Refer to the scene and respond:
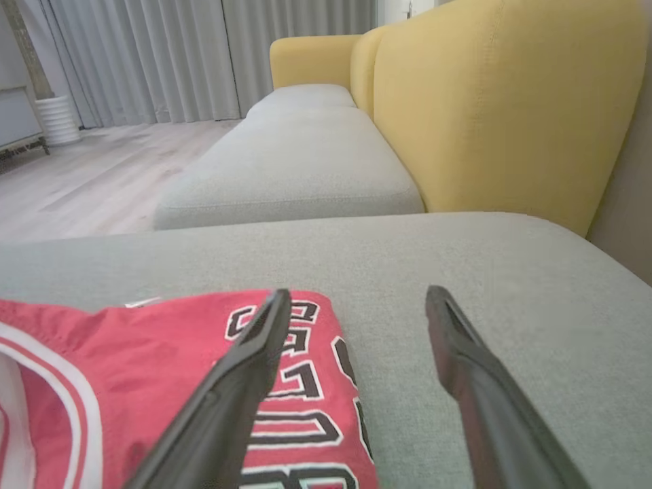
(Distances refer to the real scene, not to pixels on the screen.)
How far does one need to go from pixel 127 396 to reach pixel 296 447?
0.304ft

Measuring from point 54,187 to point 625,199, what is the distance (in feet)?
8.39

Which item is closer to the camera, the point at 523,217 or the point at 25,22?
the point at 523,217

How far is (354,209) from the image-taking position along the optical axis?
2.228ft

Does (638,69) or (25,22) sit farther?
(25,22)

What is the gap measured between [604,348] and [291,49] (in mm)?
2912

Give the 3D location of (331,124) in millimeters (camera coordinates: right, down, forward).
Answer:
(21, -391, 1136)

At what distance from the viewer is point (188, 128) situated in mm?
3378

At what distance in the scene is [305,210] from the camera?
67.7cm

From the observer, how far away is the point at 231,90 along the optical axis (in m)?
3.61

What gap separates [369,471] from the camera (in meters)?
0.15

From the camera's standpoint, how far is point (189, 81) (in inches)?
140.47

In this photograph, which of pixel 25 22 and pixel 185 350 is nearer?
pixel 185 350

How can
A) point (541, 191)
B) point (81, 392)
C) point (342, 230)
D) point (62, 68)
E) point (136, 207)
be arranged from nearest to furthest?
point (81, 392), point (342, 230), point (541, 191), point (136, 207), point (62, 68)

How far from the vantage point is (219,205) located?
2.247 ft

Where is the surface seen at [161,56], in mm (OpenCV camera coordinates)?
(-1571, -1802, 3451)

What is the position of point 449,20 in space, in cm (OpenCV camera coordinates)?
(23.3, -42.0, 63.8)

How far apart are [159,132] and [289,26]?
157.8 centimetres

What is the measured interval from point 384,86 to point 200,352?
1274 mm

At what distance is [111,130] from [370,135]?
11.404 ft

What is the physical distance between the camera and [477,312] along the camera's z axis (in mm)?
286

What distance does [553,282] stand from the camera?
0.32 meters

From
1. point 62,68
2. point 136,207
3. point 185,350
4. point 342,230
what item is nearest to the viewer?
point 185,350
